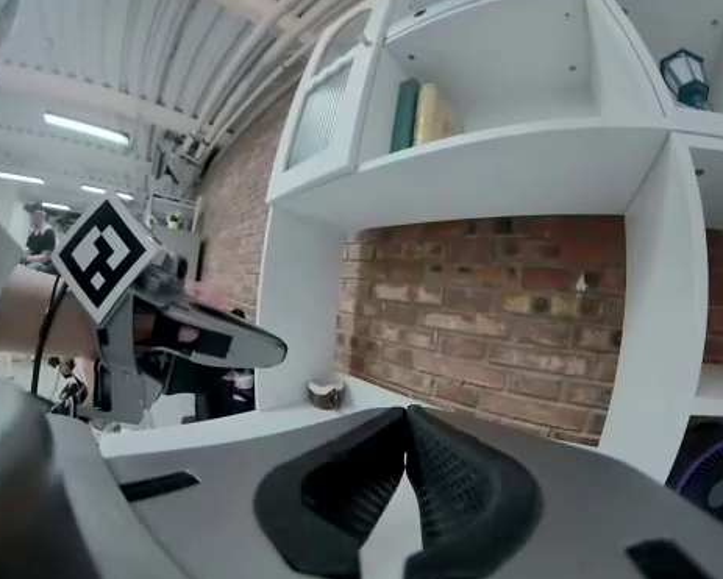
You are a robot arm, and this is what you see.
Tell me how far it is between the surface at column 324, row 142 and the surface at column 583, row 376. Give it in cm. 72.2 cm
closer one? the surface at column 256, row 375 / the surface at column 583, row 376 the surface at column 583, row 376
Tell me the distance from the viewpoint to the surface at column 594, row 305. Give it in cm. 34.2 cm
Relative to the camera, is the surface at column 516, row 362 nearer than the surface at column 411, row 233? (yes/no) yes
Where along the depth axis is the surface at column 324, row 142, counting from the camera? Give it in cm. 42.8 cm
